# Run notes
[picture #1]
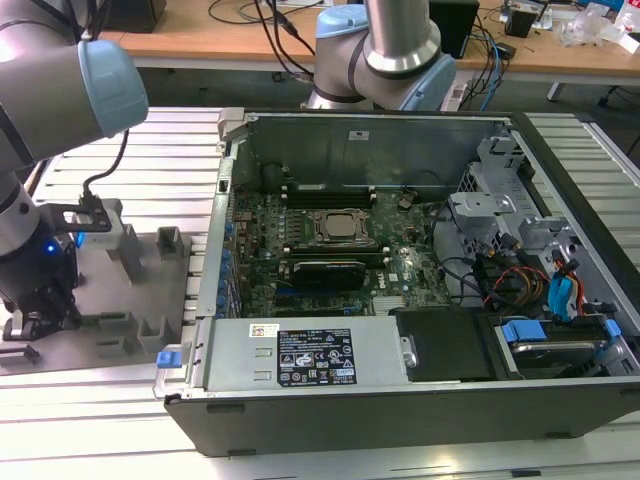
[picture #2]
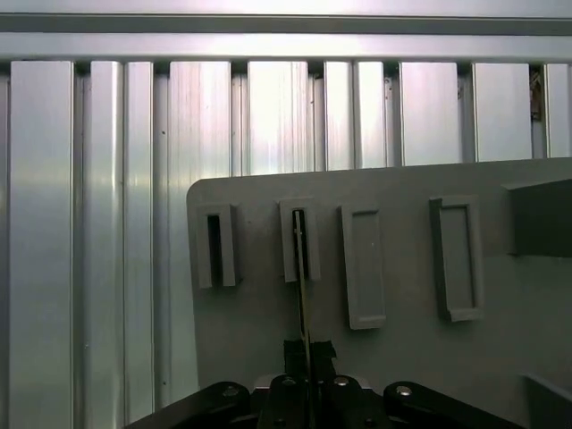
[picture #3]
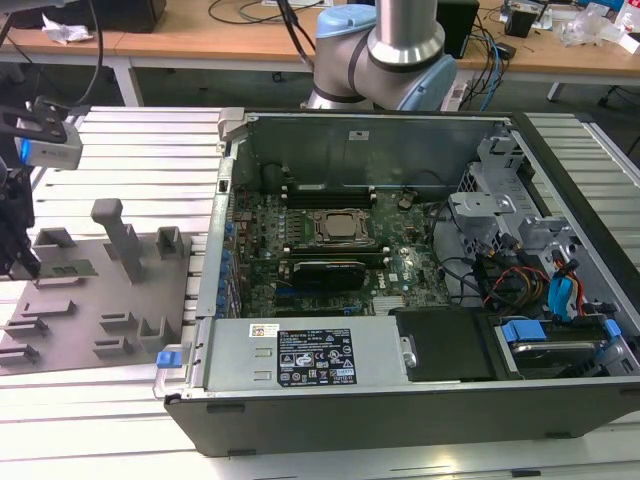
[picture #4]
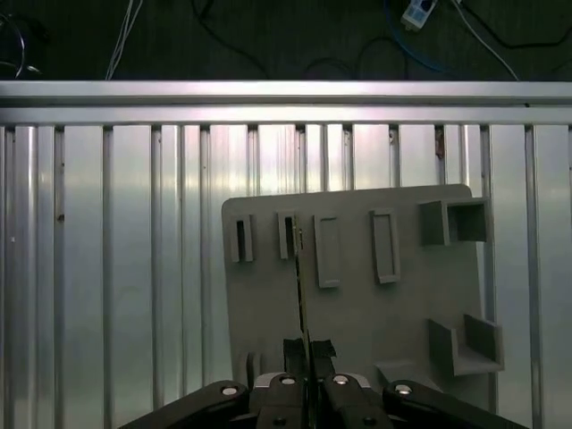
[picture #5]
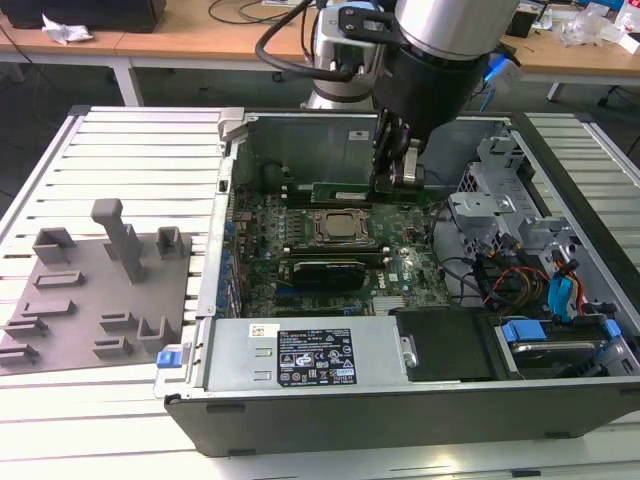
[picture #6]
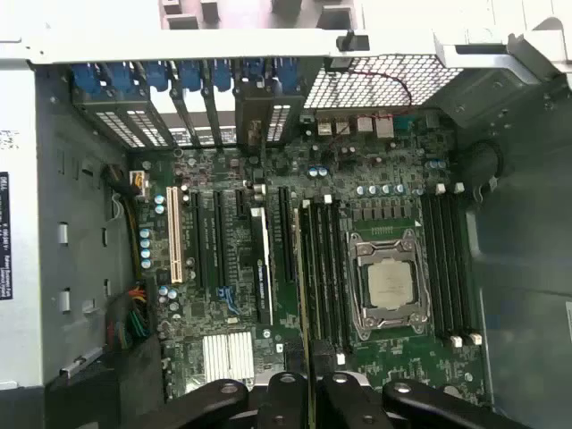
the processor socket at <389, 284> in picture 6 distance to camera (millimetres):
337
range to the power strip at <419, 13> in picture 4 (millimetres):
1131
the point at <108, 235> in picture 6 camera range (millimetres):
272
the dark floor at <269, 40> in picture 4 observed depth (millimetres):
1133
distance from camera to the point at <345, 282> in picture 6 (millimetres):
339
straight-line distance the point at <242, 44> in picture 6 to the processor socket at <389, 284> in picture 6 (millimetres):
247
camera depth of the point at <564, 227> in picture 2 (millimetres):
145
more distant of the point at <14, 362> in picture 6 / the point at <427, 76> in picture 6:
point at <427, 76> in picture 6
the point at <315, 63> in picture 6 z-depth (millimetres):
222
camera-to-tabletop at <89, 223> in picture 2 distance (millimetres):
178
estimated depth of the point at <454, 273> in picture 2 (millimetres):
166
